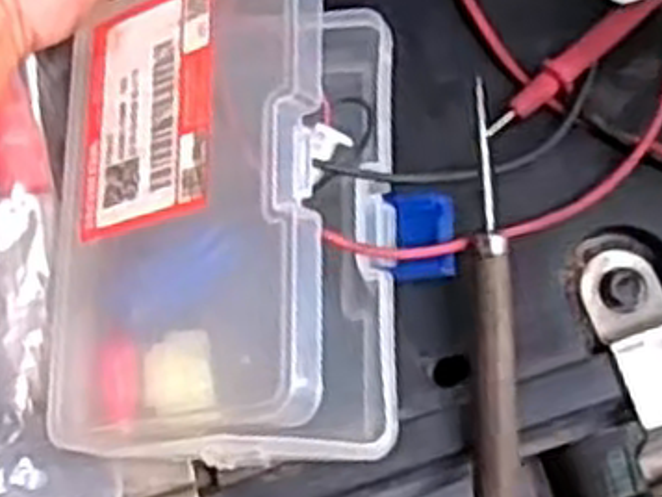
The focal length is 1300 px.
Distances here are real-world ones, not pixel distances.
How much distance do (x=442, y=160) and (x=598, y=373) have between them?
78mm

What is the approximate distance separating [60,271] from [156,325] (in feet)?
0.11

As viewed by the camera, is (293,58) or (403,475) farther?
(403,475)

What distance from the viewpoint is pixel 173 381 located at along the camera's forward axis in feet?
1.26

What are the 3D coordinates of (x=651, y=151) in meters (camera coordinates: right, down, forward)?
(0.095, -0.029, 0.391)

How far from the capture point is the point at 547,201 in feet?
1.30

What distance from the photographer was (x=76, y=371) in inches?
14.33

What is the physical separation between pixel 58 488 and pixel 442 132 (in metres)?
0.16

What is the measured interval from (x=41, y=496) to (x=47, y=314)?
51 mm

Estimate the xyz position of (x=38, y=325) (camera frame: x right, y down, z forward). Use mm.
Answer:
(-84, 22, 369)

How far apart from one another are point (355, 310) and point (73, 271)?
3.29 inches

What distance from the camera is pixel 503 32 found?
40.7 centimetres

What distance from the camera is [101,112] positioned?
37.4 cm

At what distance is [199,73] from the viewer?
353 millimetres

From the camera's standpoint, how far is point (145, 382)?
382 mm

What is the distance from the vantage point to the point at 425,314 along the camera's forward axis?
397 millimetres

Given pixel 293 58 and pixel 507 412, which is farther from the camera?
pixel 507 412

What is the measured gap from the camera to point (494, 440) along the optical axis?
377 millimetres

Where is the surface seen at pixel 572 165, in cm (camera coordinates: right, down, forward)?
(7.2, -2.5, 39.7)

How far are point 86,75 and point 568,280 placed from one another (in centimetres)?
15.8

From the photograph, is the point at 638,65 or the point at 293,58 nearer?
the point at 293,58
